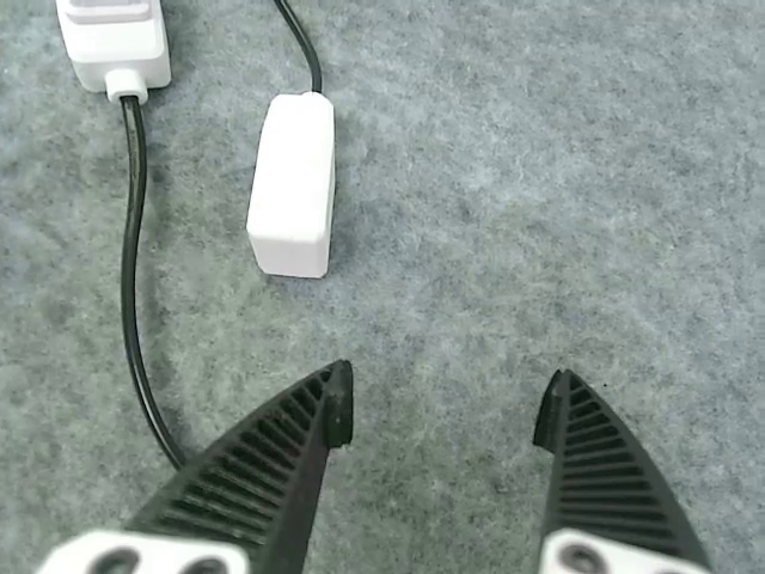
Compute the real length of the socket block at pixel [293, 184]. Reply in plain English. The longest side of the socket block at pixel [293, 184] is approximately 5.6 centimetres.
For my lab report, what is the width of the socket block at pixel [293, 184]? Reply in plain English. Measured across, the socket block at pixel [293, 184] comes to 2.3 centimetres.
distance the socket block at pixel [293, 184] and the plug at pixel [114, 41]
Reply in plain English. The actual distance between the socket block at pixel [293, 184] and the plug at pixel [114, 41] is close to 7.8 centimetres.
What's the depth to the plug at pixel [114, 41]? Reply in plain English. The plug at pixel [114, 41] is at a depth of 16.9 centimetres.
